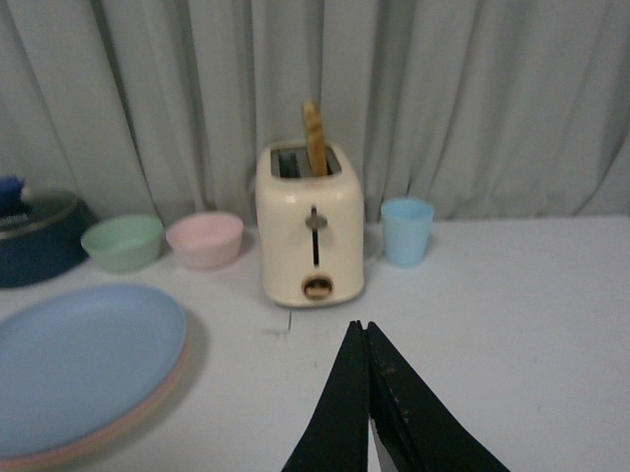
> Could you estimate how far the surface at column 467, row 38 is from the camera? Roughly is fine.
The distance between the lens and the surface at column 467, row 38 is 54 cm.
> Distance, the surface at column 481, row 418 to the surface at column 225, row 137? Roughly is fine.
The vector from the surface at column 481, row 418 to the surface at column 225, row 137 has a length of 50 cm.
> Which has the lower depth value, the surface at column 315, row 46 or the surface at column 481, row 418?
Looking at the surface at column 315, row 46 and the surface at column 481, row 418, the camera sits closer to the surface at column 481, row 418.
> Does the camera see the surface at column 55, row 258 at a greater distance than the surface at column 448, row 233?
no
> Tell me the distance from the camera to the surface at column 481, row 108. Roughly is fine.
The distance between the camera and the surface at column 481, row 108 comes out to 61 cm.
